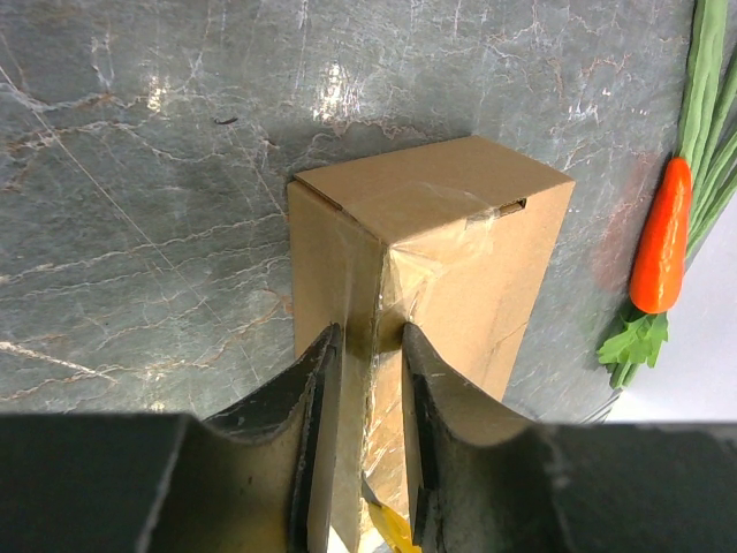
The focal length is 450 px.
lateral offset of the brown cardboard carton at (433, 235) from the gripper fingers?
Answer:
Right: 0.019 meters
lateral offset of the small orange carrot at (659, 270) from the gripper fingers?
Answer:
Right: 0.264 meters
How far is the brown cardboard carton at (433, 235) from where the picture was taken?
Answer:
Roughly 0.127 meters
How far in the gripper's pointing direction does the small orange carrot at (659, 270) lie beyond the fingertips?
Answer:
Roughly 0.188 meters
